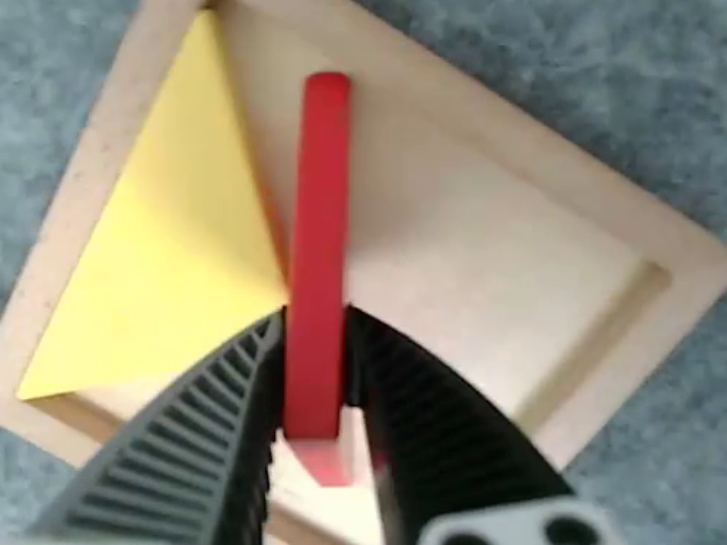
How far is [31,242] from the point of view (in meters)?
0.147

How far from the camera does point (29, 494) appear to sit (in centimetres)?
17.3

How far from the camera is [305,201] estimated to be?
114mm

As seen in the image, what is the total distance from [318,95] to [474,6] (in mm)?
33

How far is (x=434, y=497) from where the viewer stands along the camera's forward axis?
8.3 centimetres

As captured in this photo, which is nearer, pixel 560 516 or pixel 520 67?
pixel 560 516

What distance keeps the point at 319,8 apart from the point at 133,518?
0.085 meters

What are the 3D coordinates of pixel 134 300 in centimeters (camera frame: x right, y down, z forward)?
(-4.8, 0.6, 13.8)

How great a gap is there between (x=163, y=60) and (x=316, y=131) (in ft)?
0.104

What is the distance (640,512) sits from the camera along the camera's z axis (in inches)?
6.27

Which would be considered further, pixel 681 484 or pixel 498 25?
pixel 681 484

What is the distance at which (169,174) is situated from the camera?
128 millimetres

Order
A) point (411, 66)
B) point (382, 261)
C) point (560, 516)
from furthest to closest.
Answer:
point (382, 261), point (411, 66), point (560, 516)

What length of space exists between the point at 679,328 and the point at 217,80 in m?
0.101

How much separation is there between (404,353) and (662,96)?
6.9cm

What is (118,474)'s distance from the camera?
87 mm

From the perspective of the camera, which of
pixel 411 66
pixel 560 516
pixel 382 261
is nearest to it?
pixel 560 516

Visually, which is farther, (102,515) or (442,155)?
(442,155)

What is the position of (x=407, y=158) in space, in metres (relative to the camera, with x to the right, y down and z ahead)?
(0.009, -0.023, 0.130)

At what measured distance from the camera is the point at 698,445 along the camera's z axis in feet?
0.496

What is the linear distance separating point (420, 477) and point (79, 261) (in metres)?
0.087

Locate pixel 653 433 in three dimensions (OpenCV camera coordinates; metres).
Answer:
(0.066, 0.036, 0.151)

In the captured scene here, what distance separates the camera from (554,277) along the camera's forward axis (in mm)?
137
